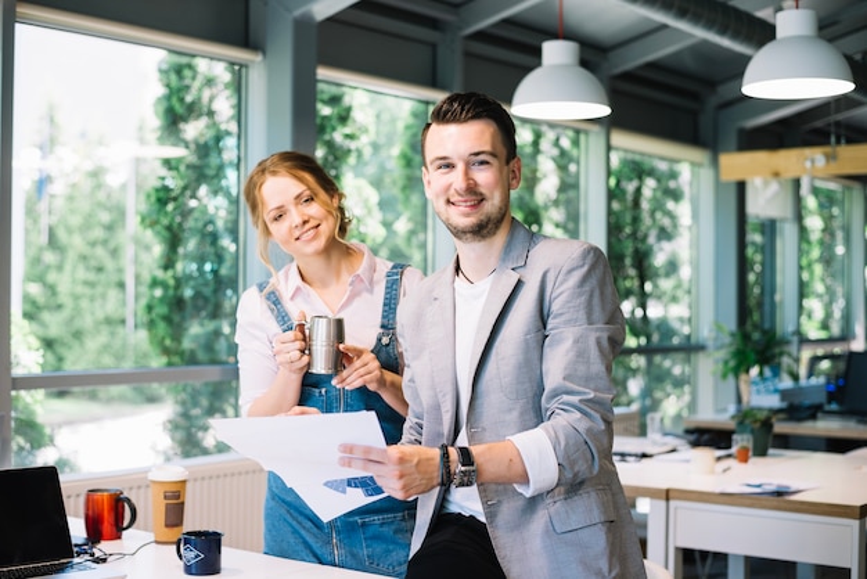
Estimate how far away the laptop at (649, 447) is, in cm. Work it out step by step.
Edge pixels: (612, 448), (677, 448)
Real size ≈ 30.9 cm
Size in the image = 677 - 612 = 65 px
Focal length ≈ 1150 px
Depth = focal length × real size / size in the image = 1150 × 30.9 / 65 = 546.7 cm
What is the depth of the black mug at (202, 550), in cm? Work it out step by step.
Edge pixels: (175, 551), (222, 551)
Real size ≈ 11.0 cm
Size in the image = 222 - 175 = 47 px
Depth = focal length × real size / size in the image = 1150 × 11.0 / 47 = 269.1 cm
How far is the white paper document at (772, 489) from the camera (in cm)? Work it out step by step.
Edge pixels: (720, 489), (811, 488)
Real size ≈ 34.4 cm
Size in the image = √((811 - 720)² + (489 - 488)²) = 91 px
Depth = focal length × real size / size in the image = 1150 × 34.4 / 91 = 434.7 cm
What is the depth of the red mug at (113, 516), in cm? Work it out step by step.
Edge pixels: (110, 488), (110, 540)
Real size ≈ 14.5 cm
Size in the image = 540 - 488 = 52 px
Depth = focal length × real size / size in the image = 1150 × 14.5 / 52 = 320.7 cm
